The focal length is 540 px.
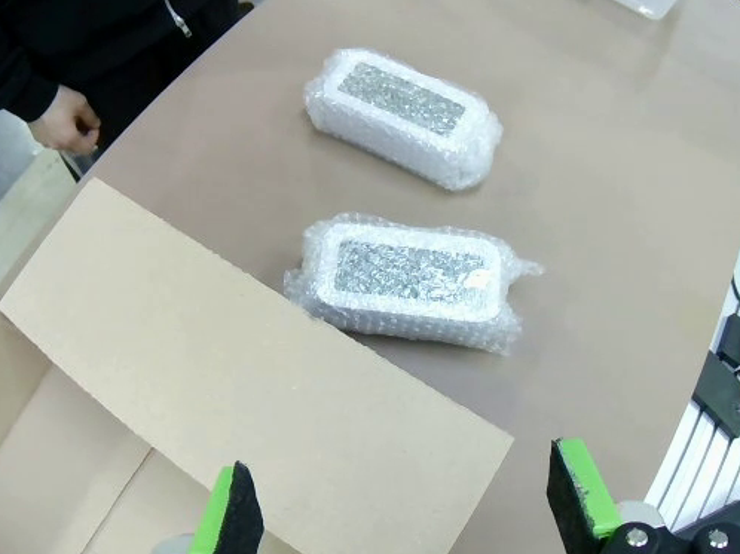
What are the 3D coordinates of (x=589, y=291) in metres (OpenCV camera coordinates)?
(0.224, 0.013, 0.520)

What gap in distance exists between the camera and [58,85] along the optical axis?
562mm

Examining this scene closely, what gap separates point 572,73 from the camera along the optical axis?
66.2 centimetres

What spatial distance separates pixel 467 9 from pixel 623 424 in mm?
569

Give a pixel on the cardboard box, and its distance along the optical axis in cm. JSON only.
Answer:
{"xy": [239, 379], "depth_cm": 32.4}

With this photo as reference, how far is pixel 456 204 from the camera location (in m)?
0.539

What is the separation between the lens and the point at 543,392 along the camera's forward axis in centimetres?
46.8

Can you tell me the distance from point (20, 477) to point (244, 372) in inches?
10.99

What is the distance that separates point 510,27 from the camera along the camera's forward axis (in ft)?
2.239

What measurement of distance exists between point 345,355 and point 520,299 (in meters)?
0.233

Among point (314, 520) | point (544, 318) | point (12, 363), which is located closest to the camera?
point (314, 520)

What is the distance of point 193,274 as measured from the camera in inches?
13.64

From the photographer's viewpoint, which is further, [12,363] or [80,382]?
[12,363]

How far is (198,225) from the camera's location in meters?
0.488

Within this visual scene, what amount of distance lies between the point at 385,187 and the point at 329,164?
62 millimetres

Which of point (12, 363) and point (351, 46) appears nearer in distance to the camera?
point (12, 363)

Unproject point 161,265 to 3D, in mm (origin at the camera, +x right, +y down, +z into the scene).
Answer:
(-141, -10, 346)

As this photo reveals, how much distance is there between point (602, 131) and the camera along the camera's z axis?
62.3cm
